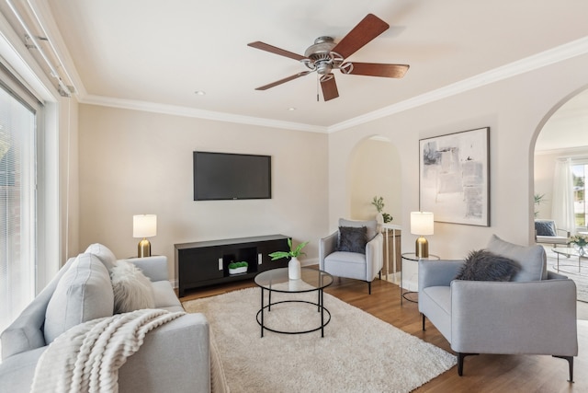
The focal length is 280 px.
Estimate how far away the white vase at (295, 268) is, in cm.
276.4
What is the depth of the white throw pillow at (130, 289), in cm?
171.5
